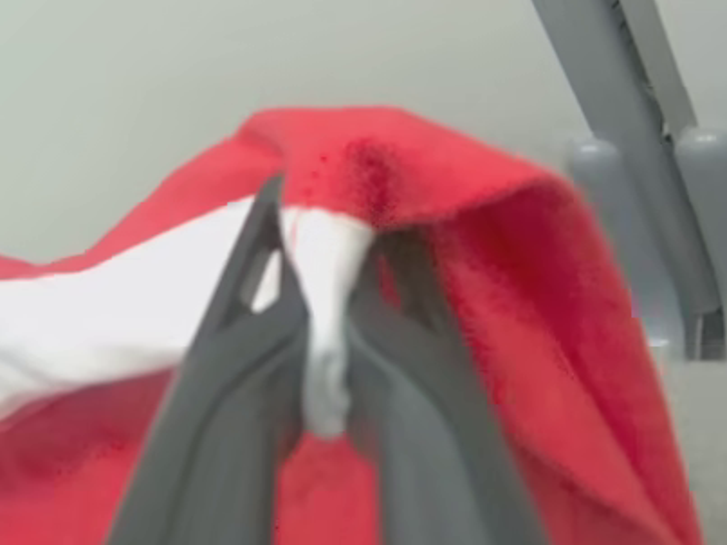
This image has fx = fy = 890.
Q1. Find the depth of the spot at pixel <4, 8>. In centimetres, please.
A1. It's roughly 65.4 centimetres from the lens.

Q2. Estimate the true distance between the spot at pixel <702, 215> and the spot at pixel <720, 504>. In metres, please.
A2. It comes to 0.350 metres.

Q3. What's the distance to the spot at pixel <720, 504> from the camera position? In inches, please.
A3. Roughly 10.3 inches.

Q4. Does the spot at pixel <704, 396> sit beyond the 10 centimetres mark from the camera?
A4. yes

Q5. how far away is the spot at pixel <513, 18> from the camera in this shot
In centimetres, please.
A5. Its depth is about 51.1 centimetres.

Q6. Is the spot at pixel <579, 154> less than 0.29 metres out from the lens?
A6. no

